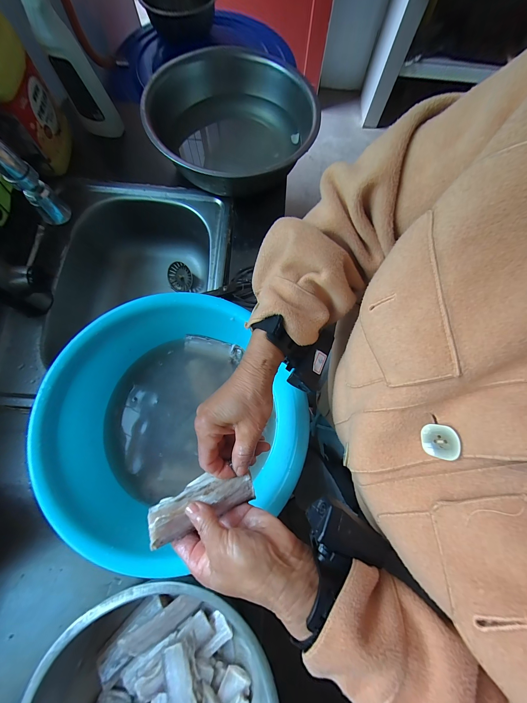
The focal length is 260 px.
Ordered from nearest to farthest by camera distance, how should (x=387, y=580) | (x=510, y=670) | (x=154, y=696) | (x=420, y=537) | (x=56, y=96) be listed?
(x=510, y=670), (x=420, y=537), (x=387, y=580), (x=154, y=696), (x=56, y=96)

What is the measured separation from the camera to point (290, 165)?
0.50 metres

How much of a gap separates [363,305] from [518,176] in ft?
0.34

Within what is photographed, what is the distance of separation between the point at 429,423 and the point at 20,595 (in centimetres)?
59.7

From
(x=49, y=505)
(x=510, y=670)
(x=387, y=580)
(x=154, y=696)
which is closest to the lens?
(x=510, y=670)

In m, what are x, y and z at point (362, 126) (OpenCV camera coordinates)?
(0.608, -1.381, 1.585)

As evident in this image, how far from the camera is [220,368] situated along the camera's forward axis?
0.44m

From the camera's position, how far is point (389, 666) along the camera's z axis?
17.1cm

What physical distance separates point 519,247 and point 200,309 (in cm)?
33.2

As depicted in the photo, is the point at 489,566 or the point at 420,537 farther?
the point at 420,537

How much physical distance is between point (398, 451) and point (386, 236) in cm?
18.0

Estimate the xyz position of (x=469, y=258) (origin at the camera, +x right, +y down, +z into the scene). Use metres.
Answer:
(0.120, -0.054, 0.150)

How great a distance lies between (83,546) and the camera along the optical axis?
289 millimetres

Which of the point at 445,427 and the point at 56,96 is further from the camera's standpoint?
the point at 56,96

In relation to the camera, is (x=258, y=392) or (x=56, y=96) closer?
(x=258, y=392)

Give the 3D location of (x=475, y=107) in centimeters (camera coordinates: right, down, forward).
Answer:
(14.0, -16.1, 17.0)

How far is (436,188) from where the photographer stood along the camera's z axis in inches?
7.42

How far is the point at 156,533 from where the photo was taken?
0.768 ft

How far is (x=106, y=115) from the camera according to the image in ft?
1.84

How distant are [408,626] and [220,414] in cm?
21.2

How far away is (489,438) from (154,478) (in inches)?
16.12

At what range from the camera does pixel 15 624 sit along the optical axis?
361 millimetres

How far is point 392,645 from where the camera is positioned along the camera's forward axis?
17.6cm
